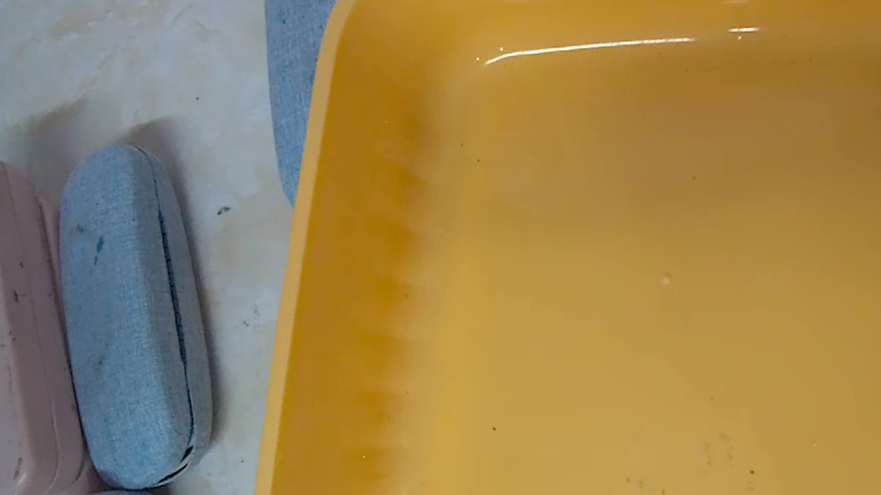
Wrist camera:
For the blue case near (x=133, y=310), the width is 6.3 cm.
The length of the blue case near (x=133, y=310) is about 15.8 cm.
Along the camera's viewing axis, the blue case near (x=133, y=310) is 31.3 cm out.
